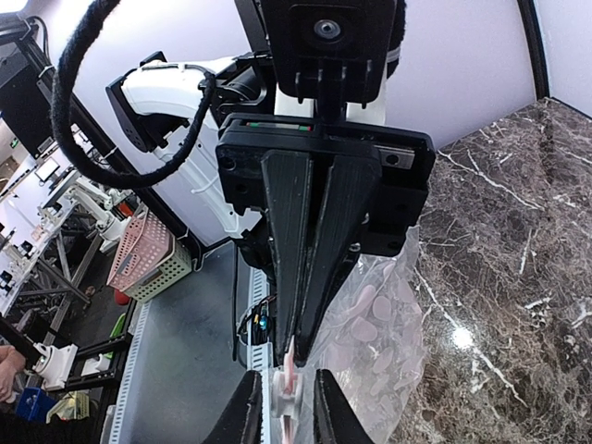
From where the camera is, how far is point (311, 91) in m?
0.101

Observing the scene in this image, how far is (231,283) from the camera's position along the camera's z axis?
0.674m

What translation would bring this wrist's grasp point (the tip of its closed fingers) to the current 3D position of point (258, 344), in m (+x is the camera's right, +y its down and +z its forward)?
(-0.050, 0.158, 0.423)

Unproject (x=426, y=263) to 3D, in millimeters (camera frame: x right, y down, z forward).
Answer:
(219, 64, 463)

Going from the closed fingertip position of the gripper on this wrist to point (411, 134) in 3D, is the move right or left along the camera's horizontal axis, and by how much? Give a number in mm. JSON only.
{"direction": "right", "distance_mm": 56}

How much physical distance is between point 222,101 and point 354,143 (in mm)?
156

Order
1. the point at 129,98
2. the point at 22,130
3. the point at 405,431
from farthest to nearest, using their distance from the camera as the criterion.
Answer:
the point at 22,130, the point at 129,98, the point at 405,431

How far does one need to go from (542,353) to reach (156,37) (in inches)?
31.85

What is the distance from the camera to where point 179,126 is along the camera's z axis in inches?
16.99

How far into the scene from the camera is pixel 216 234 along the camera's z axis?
817 millimetres

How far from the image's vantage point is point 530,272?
350 millimetres

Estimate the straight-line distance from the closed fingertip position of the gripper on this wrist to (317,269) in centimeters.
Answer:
4.0

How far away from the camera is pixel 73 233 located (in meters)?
3.354

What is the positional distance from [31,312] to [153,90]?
2618 millimetres

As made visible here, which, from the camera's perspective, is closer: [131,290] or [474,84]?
[474,84]

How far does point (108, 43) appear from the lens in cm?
50.9

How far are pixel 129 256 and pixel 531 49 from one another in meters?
1.106

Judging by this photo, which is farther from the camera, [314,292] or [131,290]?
[131,290]

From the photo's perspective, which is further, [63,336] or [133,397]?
[63,336]

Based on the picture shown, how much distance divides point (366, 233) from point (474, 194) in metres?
0.455

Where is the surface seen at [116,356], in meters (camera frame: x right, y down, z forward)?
(-0.445, 0.348, 0.691)

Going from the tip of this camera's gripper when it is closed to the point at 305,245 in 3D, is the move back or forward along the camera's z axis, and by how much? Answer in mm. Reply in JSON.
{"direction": "forward", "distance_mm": 19}

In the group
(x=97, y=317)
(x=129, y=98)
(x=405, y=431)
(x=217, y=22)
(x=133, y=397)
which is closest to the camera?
(x=405, y=431)

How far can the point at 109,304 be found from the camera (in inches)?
98.35

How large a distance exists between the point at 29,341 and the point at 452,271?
3.499 ft

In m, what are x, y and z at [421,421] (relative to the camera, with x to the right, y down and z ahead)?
(0.159, 0.237, 0.303)

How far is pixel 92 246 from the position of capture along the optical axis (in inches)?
135.47
